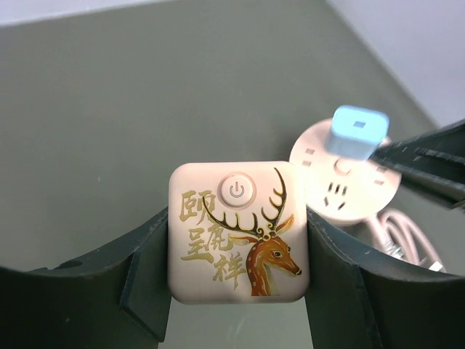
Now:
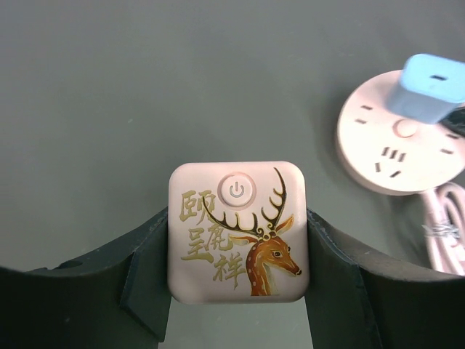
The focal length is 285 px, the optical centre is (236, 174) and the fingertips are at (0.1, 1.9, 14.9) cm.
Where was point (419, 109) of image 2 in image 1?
[352, 150]
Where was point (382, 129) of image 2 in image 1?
[325, 168]
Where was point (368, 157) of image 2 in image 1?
[317, 193]
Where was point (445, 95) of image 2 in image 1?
[368, 137]
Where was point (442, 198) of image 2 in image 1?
[383, 222]
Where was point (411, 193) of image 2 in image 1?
[358, 221]
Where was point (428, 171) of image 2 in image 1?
[367, 200]
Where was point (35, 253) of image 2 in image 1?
out of view
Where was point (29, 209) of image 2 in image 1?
out of view
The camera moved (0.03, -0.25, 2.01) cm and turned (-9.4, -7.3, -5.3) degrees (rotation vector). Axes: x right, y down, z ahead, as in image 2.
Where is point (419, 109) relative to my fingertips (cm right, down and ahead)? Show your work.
Match in image 1: (352, 150)
Lens distortion: small, but the shift is too small to rely on once the turn is undone
Estimated depth ≈ 20.3 cm
Right of the camera ≈ 13.3 cm
Down from the camera ≈ -4.7 cm
Offset = (right, down, depth) - fingertips = (13.3, -4.7, 20.3) - (0.1, 1.9, 14.9) = (13.2, -6.6, 5.4) cm
Between the fingers? no
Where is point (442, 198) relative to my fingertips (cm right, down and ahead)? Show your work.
Match in image 1: (383, 222)
Lens distortion: small
Without the rotation = (383, 222) rotated by (9.4, 7.3, 5.3) degrees = (426, 192)
Shift in x = 426 - 442 = -16 px
Pixels from centre = 426 - 236 = 190 px
Depth = (focal length · move right - pixels from centre · move ahead) / shift = (285 · 0.03 - 190 · 2.01) / (-16) = (8.55 - 381.9) / (-16) = -373.35 / (-16) = 23.3 cm
Right of the camera ≈ 17.1 cm
Down from the camera ≈ 1.9 cm
Offset = (right, down, depth) - fingertips = (17.1, 1.9, 23.3) - (0.1, 1.9, 14.9) = (17.0, 0.0, 8.4) cm
Between the fingers? no
